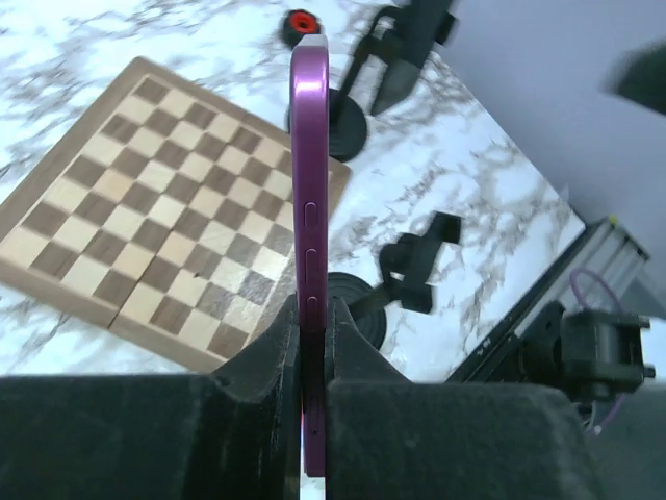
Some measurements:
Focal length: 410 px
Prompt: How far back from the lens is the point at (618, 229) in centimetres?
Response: about 65.1 centimeters

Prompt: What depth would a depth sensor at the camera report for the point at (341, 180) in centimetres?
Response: about 50.0 centimeters

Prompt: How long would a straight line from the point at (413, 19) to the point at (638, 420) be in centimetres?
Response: about 57.5 centimeters

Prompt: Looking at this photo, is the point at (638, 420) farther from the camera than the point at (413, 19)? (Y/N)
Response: Y

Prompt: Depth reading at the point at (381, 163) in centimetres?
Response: about 55.7 centimeters

